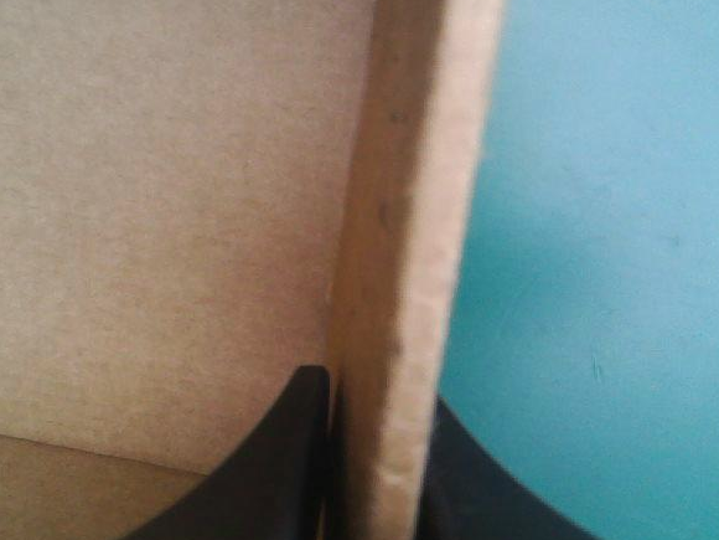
<question>Looking at this photo, is the point at (x=303, y=236) or the point at (x=273, y=533) farther from where the picture was taken?</question>
<answer>point at (x=303, y=236)</answer>
<question>I'd like the distance from the camera to the point at (x=682, y=135). I need it in mm. Just the number.</question>
<answer>147</answer>
<question>how about the point at (x=198, y=221), is it farther than 200 mm from the camera
Return a boolean.</question>
<answer>False</answer>
<question>Depth to the point at (x=586, y=46), please. I need it in mm. Just the number.</question>
<answer>144</answer>
<question>Estimate the camera's range to the point at (x=3, y=287). I need it in mm. Just the number.</question>
<answer>161</answer>
